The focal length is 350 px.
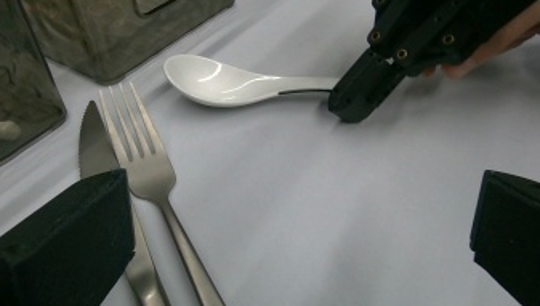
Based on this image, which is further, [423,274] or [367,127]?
[367,127]

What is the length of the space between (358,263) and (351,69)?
0.110 metres

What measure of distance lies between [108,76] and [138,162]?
73 mm

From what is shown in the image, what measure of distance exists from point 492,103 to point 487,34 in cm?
9.1

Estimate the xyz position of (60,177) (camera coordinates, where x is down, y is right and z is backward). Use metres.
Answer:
(0.012, -0.104, -0.172)

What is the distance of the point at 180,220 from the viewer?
16.1 cm

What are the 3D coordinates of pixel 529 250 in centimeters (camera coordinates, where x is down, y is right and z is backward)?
(2.0, 5.3, -6.9)

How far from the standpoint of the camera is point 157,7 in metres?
0.226

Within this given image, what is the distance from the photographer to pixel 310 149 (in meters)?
0.198

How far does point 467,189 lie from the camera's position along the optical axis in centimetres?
18.8

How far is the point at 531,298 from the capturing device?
7.0 cm

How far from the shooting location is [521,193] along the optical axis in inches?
2.80

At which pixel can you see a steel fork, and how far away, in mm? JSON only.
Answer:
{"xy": [145, 175], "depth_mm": 174}

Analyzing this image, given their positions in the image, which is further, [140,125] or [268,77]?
[268,77]

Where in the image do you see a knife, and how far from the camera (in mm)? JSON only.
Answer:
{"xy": [90, 138], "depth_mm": 187}

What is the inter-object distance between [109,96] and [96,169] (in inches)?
2.36

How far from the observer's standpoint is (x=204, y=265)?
0.485 ft

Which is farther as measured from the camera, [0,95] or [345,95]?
[345,95]

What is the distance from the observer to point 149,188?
0.554ft
